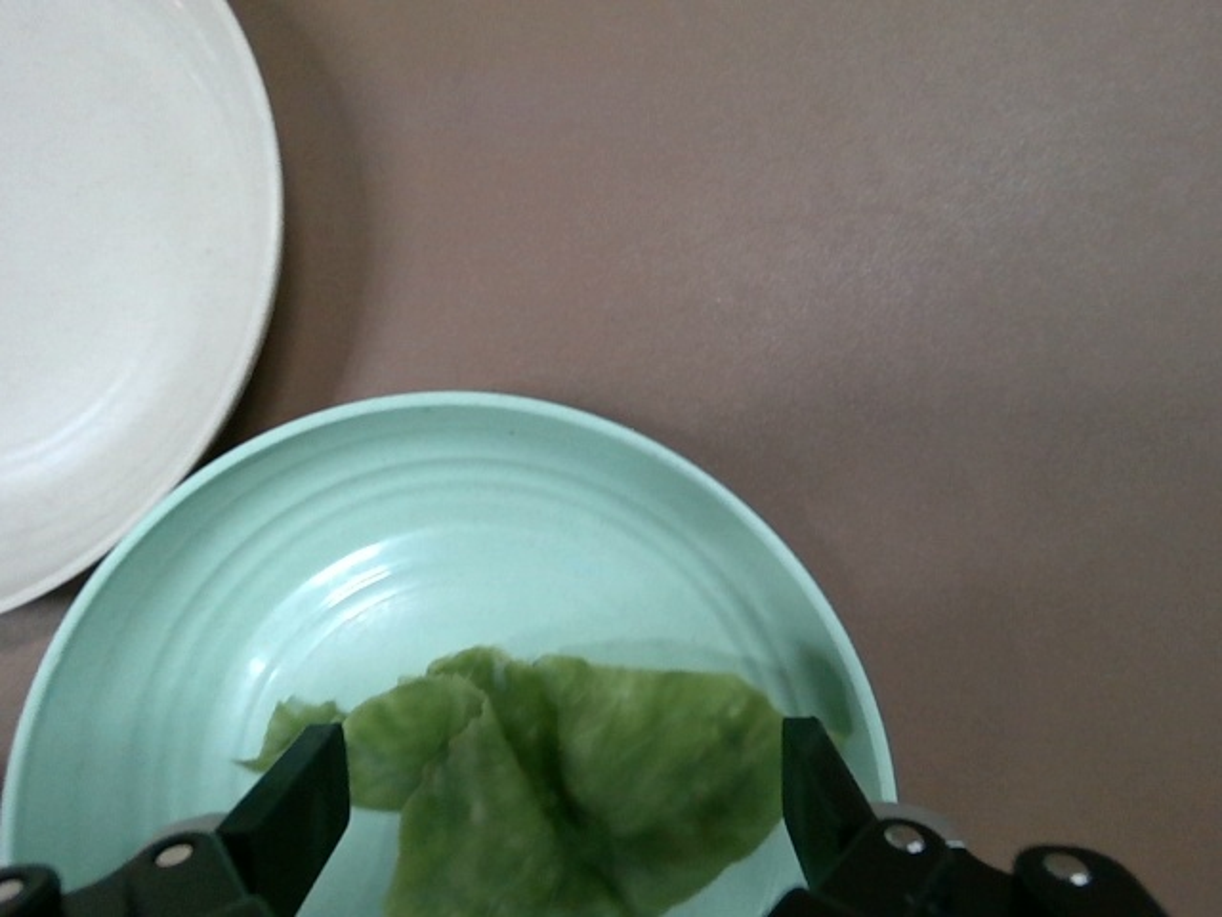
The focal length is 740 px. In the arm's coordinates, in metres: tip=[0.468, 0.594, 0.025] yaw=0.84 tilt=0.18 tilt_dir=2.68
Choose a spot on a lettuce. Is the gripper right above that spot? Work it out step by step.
Lettuce: pixel (571, 763)
Going straight down, the gripper lands at: (567, 730)
Offset right in the picture ≈ 0.000 m
Offset up in the picture ≈ -0.006 m
Picture right, in the arm's axes = (cos(yaw), sin(yaw)) = (cos(0.84), sin(0.84)) = (0.667, 0.745)
Picture up, in the arm's axes = (-sin(yaw), cos(yaw)) = (-0.745, 0.667)
Move = offset right × picture right + offset up × picture up = 0.000 × (0.667, 0.745) + (-0.006) × (-0.745, 0.667) = (0.004, -0.004) m
Goal = tip + move = (0.468, 0.594) + (0.004, -0.004) = (0.472, 0.590) m
Distance to move = √(0.004² + (-0.004)²) = 0.006 m
Lined up (within 0.02 m)? 0.006 < 0.02, so yes
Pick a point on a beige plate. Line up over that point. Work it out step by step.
Beige plate: pixel (113, 285)
Going straight down, the gripper lands at: (567, 730)
Offset right in the picture ≈ -0.118 m
Offset up in the picture ≈ 0.108 m
Picture right, in the arm's axes = (cos(yaw), sin(yaw)) = (cos(0.84), sin(0.84)) = (0.667, 0.745)
Picture up, in the arm's axes = (-sin(yaw), cos(yaw)) = (-0.745, 0.667)
Move = offset right × picture right + offset up × picture up = -0.118 × (0.667, 0.745) + 0.108 × (-0.745, 0.667) = (-0.159, -0.016) m
Goal = tip + move = (0.468, 0.594) + (-0.159, -0.016) = (0.309, 0.578) m
Distance to move = √((-0.159)² + (-0.016)²) = 0.160 m
Already lined up (within 0.02 m)? 0.160 ≥ 0.02, so no
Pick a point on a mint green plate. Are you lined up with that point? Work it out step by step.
Mint green plate: pixel (440, 553)
Going straight down, the gripper lands at: (567, 730)
Offset right in the picture ≈ -0.033 m
Offset up in the picture ≈ 0.039 m
Picture right, in the arm's axes = (cos(yaw), sin(yaw)) = (cos(0.84), sin(0.84)) = (0.667, 0.745)
Picture up, in the arm's axes = (-sin(yaw), cos(yaw)) = (-0.745, 0.667)
Move = offset right × picture right + offset up × picture up = -0.033 × (0.667, 0.745) + 0.039 × (-0.745, 0.667) = (-0.051, 0.001) m
Goal = tip + move = (0.468, 0.594) + (-0.051, 0.001) = (0.417, 0.595) m
Distance to move = √((-0.051)² + 0.001²) = 0.051 m
Lined up (within 0.02 m)? 0.051 ≥ 0.02, so no
